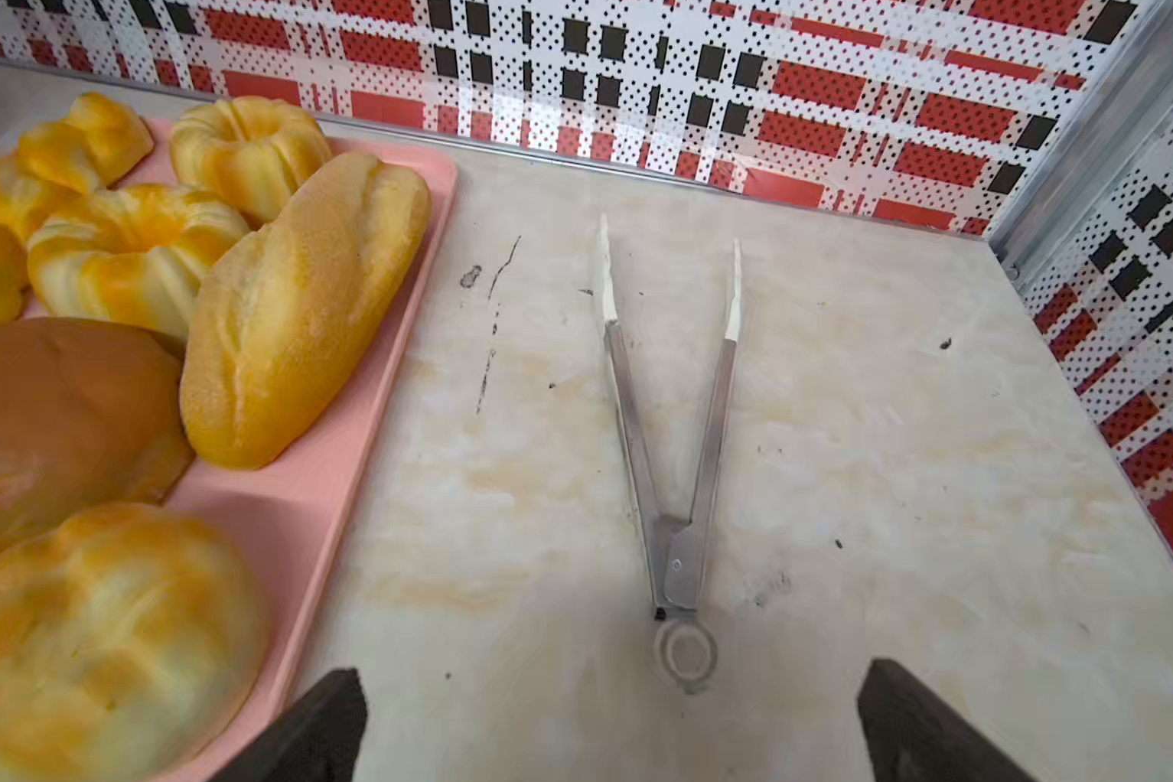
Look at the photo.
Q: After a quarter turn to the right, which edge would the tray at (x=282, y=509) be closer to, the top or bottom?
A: Top.
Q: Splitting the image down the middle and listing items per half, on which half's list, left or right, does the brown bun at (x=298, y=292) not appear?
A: Right.
